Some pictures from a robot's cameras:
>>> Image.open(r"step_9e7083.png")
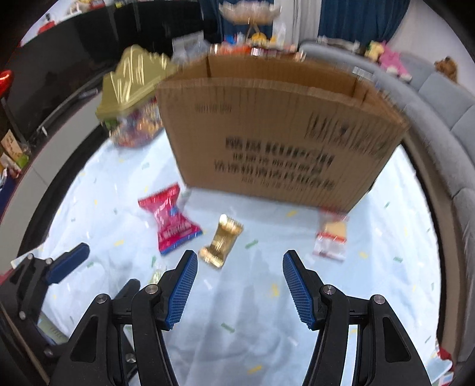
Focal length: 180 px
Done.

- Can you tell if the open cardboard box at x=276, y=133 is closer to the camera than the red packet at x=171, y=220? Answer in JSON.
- {"estimate": true}
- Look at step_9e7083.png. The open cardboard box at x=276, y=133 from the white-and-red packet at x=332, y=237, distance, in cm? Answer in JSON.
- {"estimate_cm": 13.7}
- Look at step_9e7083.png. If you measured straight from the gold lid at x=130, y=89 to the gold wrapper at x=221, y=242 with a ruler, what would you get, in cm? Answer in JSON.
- {"estimate_cm": 29.7}
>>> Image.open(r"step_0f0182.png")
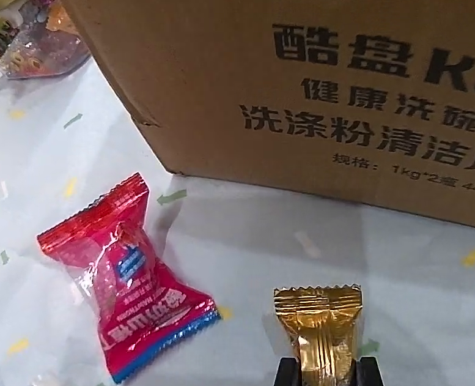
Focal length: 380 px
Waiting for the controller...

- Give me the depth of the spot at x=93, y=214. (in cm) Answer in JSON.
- {"estimate_cm": 15.0}
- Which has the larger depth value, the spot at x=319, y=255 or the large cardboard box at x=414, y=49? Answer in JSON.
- {"estimate": "spot at x=319, y=255"}
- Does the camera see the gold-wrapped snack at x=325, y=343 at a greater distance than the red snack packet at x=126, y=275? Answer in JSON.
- {"estimate": false}
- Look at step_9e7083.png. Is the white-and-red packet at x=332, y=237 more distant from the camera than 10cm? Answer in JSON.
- {"estimate": true}
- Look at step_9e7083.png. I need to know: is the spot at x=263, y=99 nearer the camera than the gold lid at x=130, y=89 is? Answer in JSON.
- {"estimate": true}
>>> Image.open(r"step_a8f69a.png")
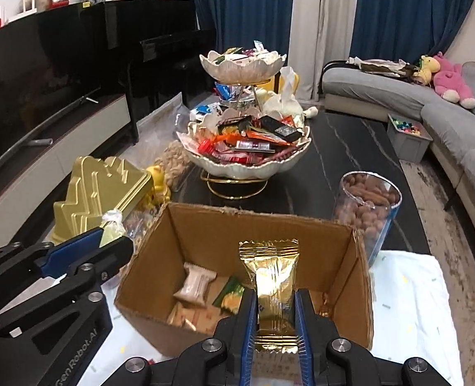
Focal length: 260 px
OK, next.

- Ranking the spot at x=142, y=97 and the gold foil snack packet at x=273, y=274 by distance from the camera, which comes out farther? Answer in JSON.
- {"estimate": "spot at x=142, y=97"}
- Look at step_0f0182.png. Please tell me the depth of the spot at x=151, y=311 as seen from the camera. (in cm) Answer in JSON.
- {"estimate_cm": 14.1}
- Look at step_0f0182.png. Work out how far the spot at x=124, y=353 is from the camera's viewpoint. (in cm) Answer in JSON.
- {"estimate_cm": 14.4}
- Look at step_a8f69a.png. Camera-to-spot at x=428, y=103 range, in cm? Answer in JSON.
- {"estimate_cm": 134.4}
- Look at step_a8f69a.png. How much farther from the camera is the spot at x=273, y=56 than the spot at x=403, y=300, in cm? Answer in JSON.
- {"estimate_cm": 17.5}
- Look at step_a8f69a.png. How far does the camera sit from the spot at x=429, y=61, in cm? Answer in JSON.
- {"estimate_cm": 162.6}
